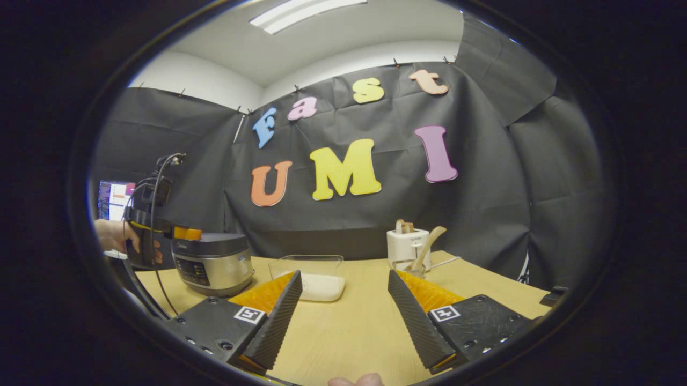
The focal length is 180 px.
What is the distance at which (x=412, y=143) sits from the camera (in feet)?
2.414

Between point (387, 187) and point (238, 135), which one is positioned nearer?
point (387, 187)

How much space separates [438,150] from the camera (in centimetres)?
67.8

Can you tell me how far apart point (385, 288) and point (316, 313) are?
21.8 centimetres

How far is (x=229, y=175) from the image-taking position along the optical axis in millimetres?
1136

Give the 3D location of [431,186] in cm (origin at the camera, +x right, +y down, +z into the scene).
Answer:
(39.6, -11.6, 70.0)

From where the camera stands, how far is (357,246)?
805 mm

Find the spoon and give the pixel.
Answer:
[429,244]

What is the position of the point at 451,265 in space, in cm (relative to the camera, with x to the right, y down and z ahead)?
(39.8, 22.9, 52.0)

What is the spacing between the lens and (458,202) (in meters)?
0.662

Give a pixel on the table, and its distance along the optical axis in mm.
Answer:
[349,327], 269 mm

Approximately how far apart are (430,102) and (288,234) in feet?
3.729

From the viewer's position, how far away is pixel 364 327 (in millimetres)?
262

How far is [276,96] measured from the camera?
1575 millimetres

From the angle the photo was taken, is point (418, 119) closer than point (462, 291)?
No

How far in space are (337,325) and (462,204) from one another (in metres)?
0.722

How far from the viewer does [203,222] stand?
37.88 inches

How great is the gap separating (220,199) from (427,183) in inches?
52.76

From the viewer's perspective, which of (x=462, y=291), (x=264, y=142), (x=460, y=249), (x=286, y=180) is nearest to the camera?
(x=462, y=291)
